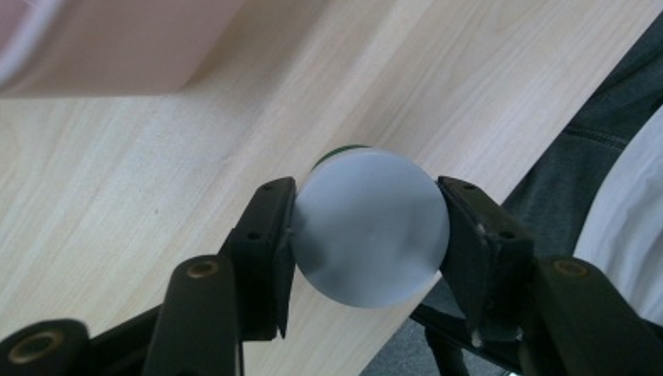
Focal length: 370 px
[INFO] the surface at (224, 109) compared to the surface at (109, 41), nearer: The surface at (109, 41).
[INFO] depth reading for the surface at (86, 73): 83 mm.
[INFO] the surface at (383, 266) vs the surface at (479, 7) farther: The surface at (479, 7).
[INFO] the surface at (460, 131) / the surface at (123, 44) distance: 174 mm.
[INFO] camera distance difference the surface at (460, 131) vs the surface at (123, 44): 119 mm.
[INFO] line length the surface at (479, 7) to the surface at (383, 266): 171 mm.
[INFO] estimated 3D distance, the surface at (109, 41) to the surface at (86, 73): 9 mm.
